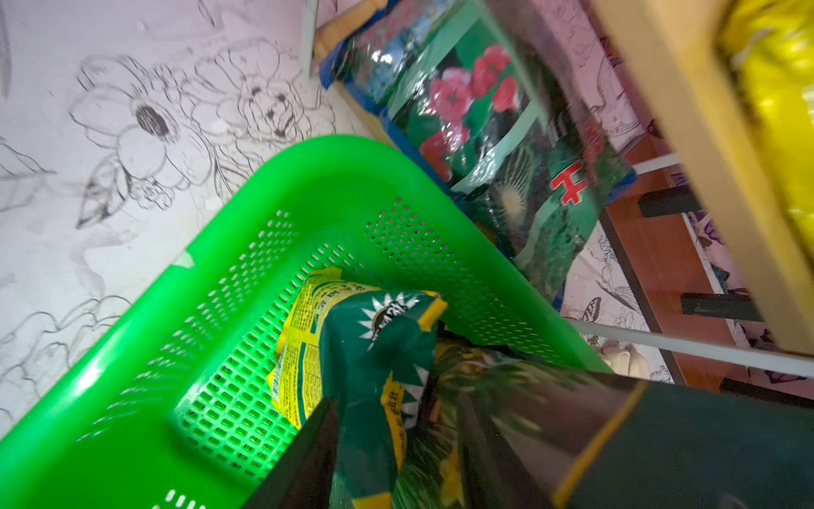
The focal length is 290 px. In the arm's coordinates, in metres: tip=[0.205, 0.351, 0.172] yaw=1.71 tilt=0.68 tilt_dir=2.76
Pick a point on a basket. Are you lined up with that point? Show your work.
Basket: at (157, 426)
Where the gripper would land, going straight down: (368, 376)
Error right in the picture ≈ -0.112 m
Error up in the picture ≈ -0.050 m
Picture right, in the arm's axes = (cos(yaw), sin(yaw)) = (cos(1.71), sin(1.71)) = (-0.139, 0.990)
Picture up, in the arm's axes = (-sin(yaw), cos(yaw)) = (-0.990, -0.139)
Move = error right × picture right + error up × picture up = -0.112 × (-0.139, 0.990) + (-0.050) × (-0.990, -0.139) = (0.065, -0.104) m
New position = tip + move = (0.205, 0.351) + (0.065, -0.104) = (0.270, 0.247) m
Distance to move = √(0.065² + (-0.104)²) = 0.123 m
Lined up (within 0.02 m)? 0.123 ≥ 0.02, so no
